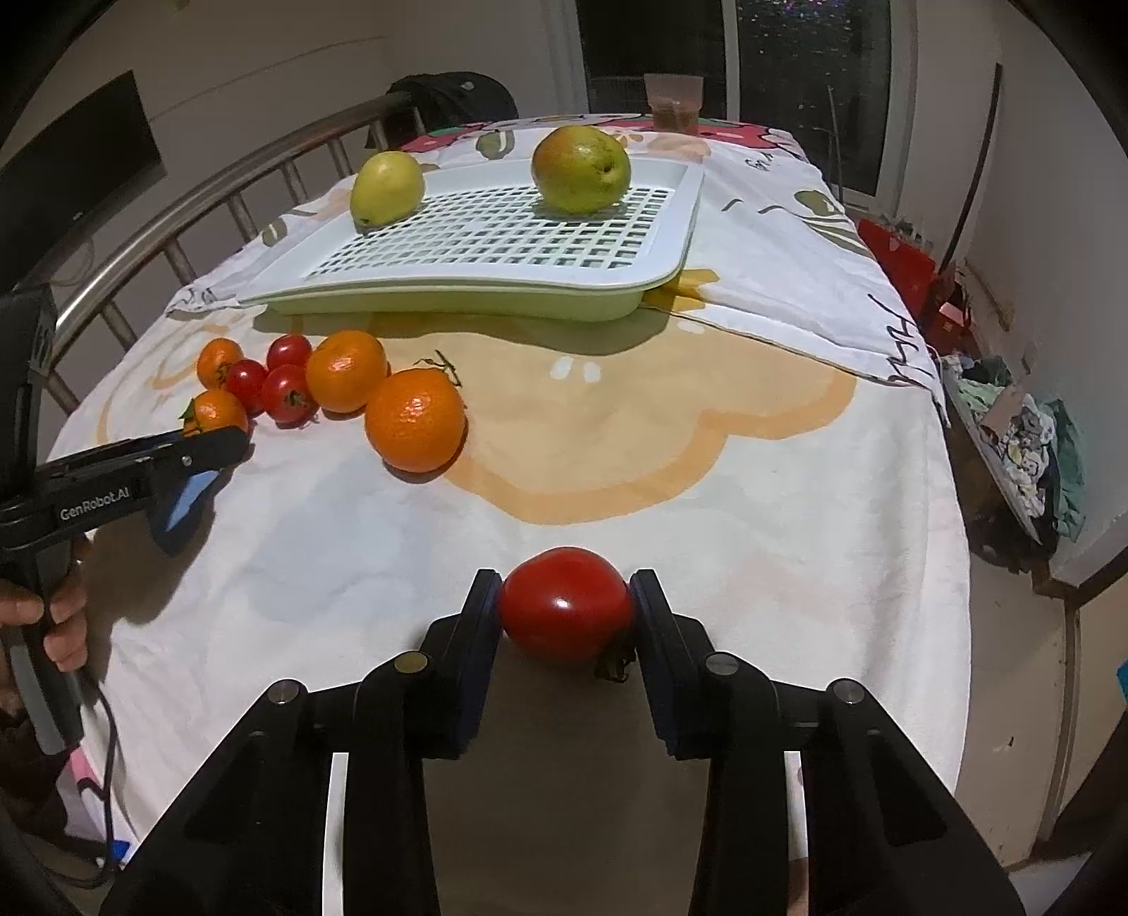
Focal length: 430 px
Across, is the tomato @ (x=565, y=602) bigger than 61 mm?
nope
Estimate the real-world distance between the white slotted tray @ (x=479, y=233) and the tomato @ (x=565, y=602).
approximately 272 mm
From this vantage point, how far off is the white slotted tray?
approximately 273 mm
